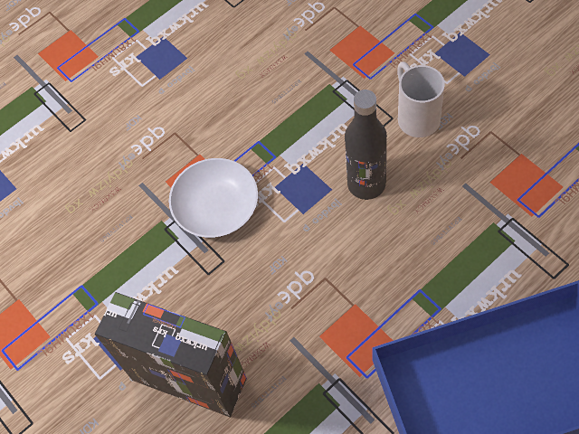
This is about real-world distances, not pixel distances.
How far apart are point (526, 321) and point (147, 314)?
1.758 ft

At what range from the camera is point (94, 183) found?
1.47m

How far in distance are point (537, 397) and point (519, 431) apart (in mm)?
55

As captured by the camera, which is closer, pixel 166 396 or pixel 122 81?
pixel 166 396

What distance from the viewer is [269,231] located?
4.592 feet

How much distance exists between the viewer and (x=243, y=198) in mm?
1421

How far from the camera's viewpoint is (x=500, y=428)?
123.4 cm

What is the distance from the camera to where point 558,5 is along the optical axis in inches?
60.80

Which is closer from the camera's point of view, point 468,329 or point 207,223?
point 468,329

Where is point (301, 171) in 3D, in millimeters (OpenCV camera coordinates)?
(19, -72, 1442)

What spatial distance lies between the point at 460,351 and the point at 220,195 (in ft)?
1.44

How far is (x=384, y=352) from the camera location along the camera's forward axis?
1268 millimetres

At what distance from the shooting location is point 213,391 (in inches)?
45.89

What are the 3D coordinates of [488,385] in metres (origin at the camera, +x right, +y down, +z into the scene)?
(0.273, 0.232, 1.262)

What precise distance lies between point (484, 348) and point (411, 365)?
106mm

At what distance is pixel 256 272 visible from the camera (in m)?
1.37

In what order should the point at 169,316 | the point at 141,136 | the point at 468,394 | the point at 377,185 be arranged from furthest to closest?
the point at 141,136 → the point at 377,185 → the point at 468,394 → the point at 169,316
